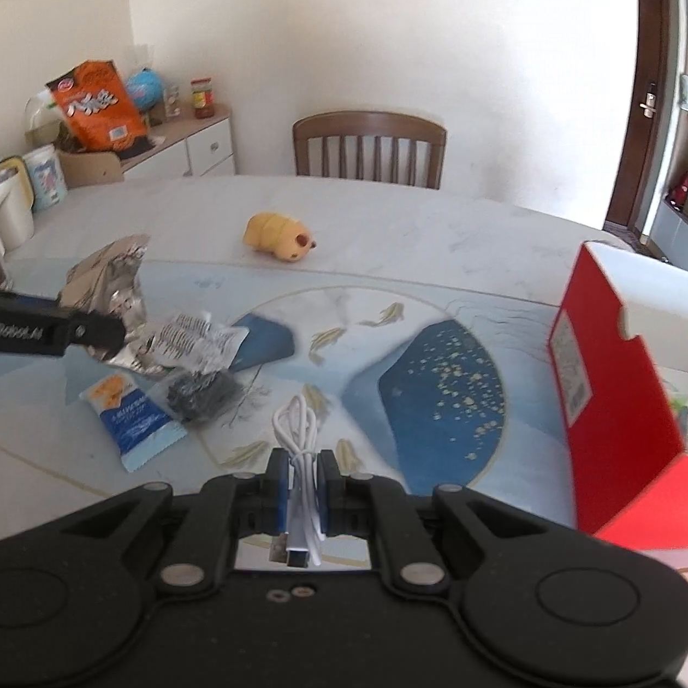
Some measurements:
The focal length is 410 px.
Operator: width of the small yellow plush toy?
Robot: 4.4 cm
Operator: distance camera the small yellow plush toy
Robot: 41.8 cm
